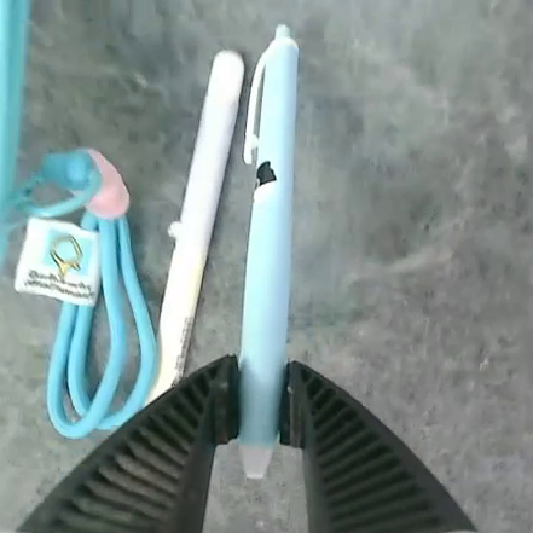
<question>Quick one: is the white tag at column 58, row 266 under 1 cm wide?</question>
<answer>no</answer>
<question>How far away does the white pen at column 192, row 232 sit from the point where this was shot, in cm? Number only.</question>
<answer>20.3</answer>
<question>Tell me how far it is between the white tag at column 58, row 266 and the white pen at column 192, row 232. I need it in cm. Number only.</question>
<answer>5.5</answer>
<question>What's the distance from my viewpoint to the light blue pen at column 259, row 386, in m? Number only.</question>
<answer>0.133</answer>
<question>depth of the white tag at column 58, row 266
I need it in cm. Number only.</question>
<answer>21.1</answer>
